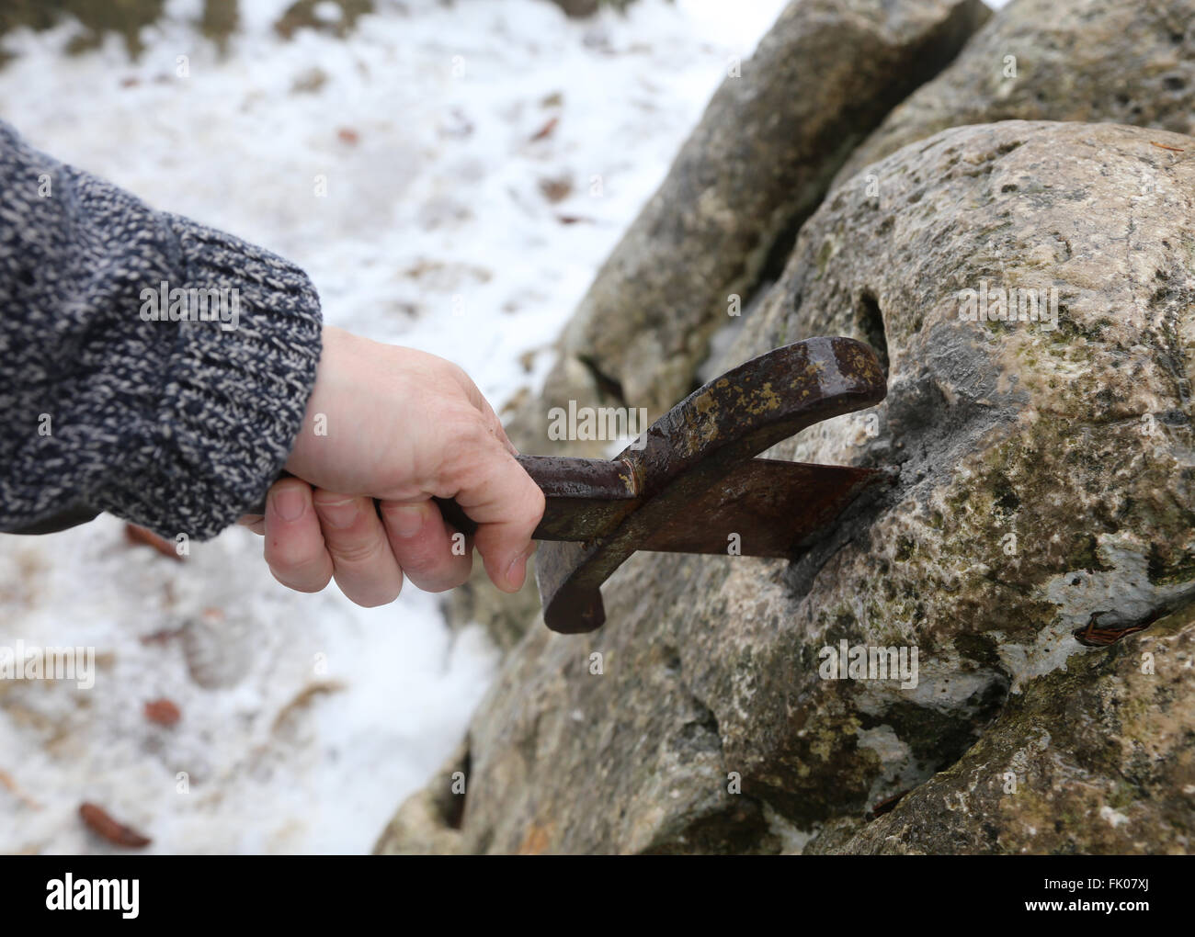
Which of the two, the spot at column 1109, row 691 or the spot at column 900, row 547, is further from the camera?
A. the spot at column 1109, row 691 B. the spot at column 900, row 547
Answer: B. the spot at column 900, row 547
what is distance between the ribbed cuff at pixel column 219, row 387 and the spot at column 171, row 433
Answer: 0.022 meters.
Camera-to-ribbed cuff at pixel column 219, row 387 range?
A. 0.205 meters B. 0.364 meters C. 0.645 meters
Answer: B. 0.364 meters
Camera distance of the spot at column 1092, row 294?
A. 0.428 meters B. 0.604 meters
Answer: A. 0.428 meters
What distance is the spot at column 171, row 433 from the camera at?
A. 0.206 meters B. 0.356 meters
Answer: B. 0.356 meters
